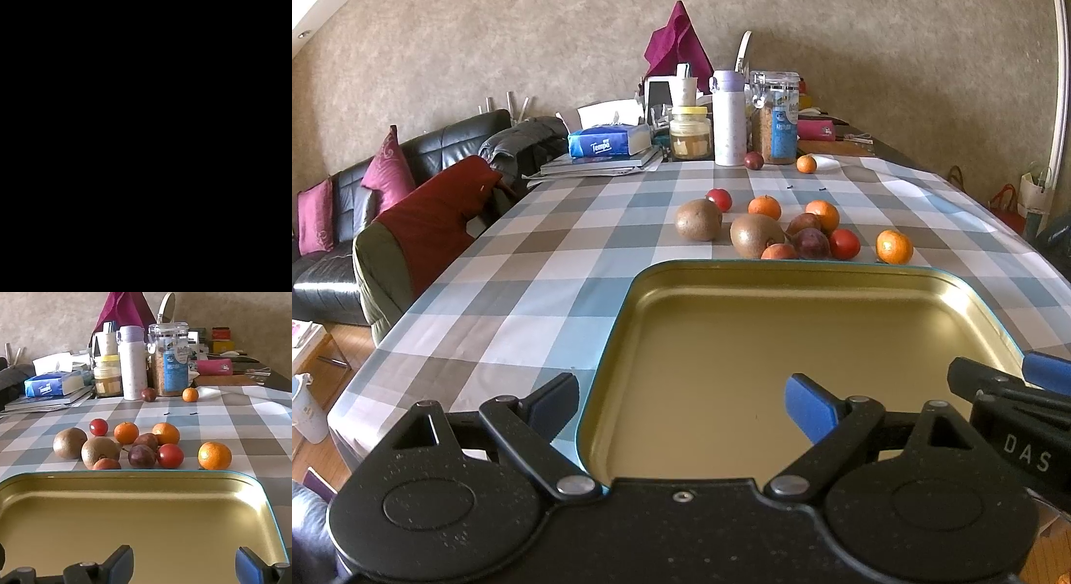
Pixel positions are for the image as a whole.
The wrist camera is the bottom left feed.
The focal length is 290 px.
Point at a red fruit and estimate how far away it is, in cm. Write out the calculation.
Position in the image: (170, 455)
Edges: (157, 456), (184, 456)
Span in the image = 184 - 157 = 27 px
Real span ~ 3.6 cm
Depth = focal length * real span / span in the image = 290 * 3.6 / 27 = 38.7 cm
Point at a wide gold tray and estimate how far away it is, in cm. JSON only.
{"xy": [272, 521], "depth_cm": 24.8}
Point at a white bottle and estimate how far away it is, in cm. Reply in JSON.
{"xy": [133, 363], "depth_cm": 67.8}
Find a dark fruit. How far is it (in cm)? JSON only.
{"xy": [148, 393], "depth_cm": 67.9}
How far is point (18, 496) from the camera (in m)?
0.337
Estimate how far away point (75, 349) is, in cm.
170.2
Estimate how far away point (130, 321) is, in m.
1.044
